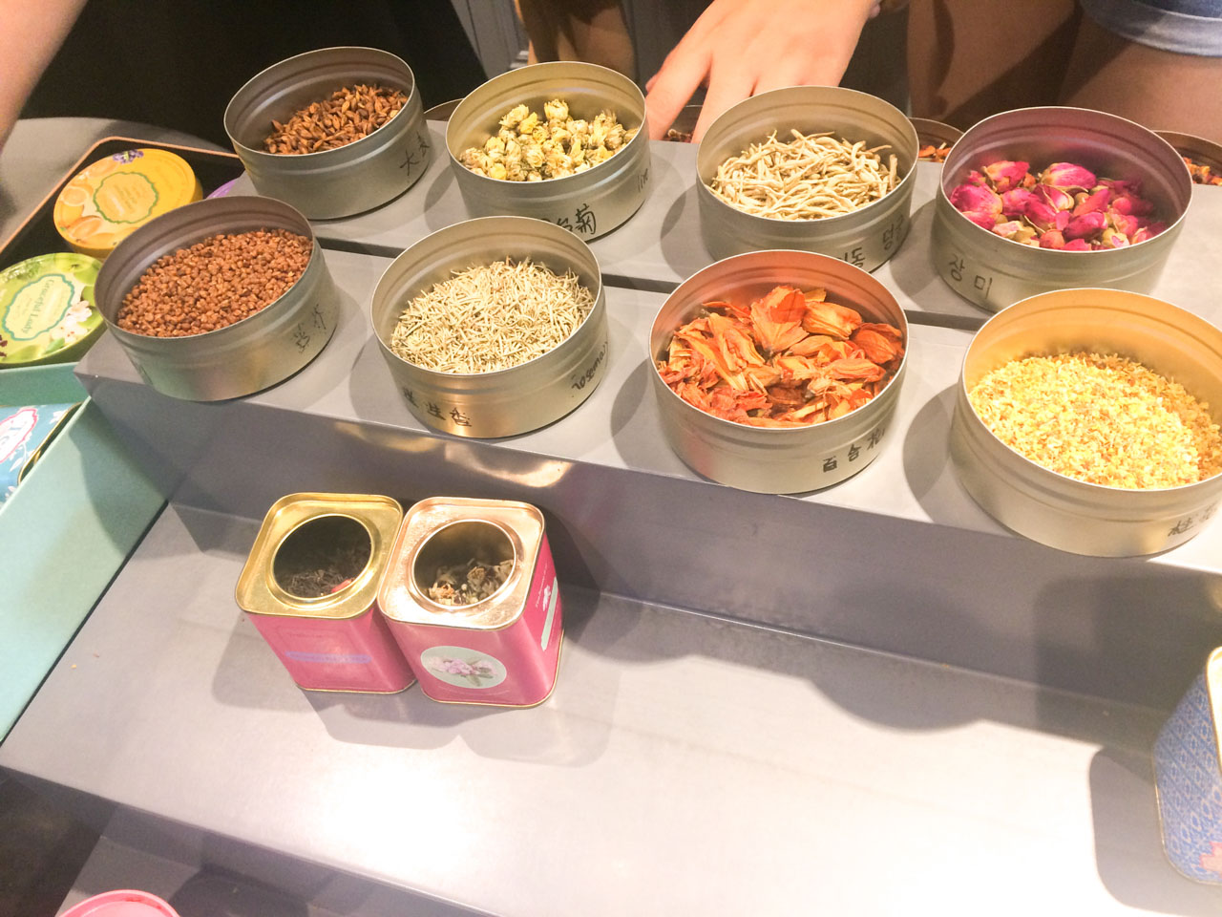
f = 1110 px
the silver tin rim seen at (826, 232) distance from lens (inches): 21.1
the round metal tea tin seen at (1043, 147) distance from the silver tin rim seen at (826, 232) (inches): 5.2
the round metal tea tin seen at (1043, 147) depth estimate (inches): 22.4
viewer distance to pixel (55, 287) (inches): 25.7
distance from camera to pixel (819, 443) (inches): 18.4
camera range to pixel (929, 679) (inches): 22.5
